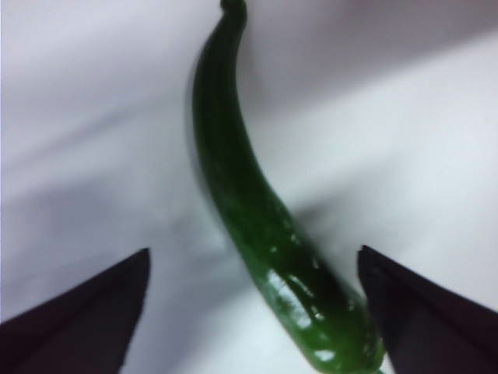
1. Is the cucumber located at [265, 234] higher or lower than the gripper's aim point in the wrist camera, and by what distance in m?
0.011 m up
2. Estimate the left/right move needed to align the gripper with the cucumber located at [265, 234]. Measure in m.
0.004 m right
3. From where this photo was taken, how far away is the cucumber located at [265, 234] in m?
0.128 m
